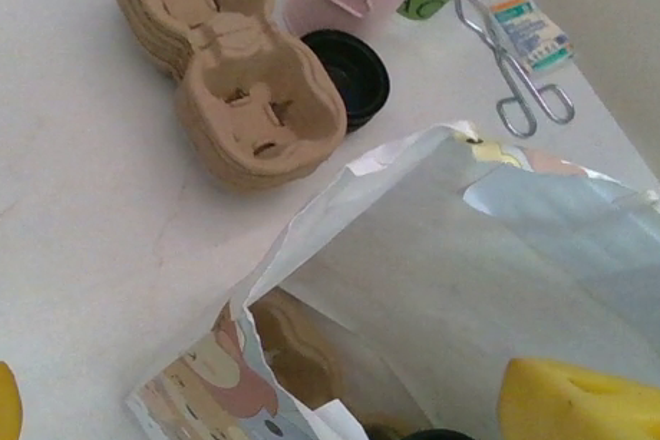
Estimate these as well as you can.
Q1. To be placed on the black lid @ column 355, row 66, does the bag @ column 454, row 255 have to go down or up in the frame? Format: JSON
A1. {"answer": "up"}

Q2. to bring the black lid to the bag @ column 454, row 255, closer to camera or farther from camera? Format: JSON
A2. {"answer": "closer"}

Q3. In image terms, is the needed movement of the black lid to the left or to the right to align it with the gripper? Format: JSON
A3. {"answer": "left"}

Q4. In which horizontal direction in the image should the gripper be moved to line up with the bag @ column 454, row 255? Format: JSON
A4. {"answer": "right"}

